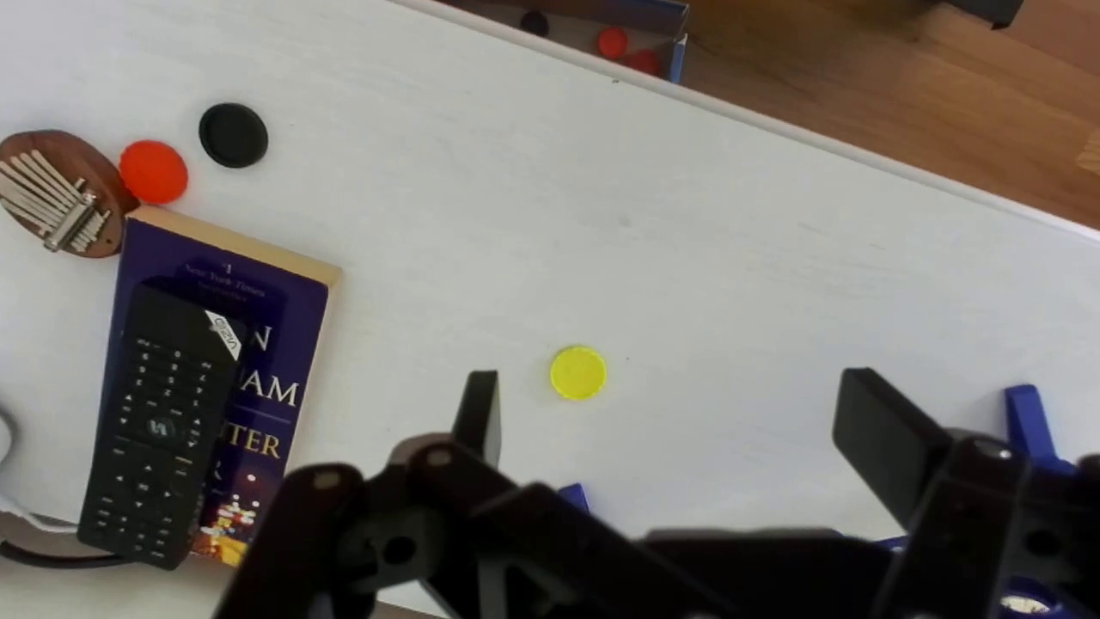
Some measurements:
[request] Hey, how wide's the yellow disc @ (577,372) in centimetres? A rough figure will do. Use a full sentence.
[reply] The breadth of the yellow disc @ (577,372) is about 3cm.
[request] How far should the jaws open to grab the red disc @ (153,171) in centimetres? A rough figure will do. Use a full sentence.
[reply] To fit around the red disc @ (153,171), the fingers should spread 3cm.
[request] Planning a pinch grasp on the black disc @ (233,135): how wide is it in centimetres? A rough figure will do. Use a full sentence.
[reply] A grasp on the black disc @ (233,135) requires a jaw opening of about 3cm.
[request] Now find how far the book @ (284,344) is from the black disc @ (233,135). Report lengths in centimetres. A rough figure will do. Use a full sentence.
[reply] As the crow flies, the black disc @ (233,135) to the book is 11cm.
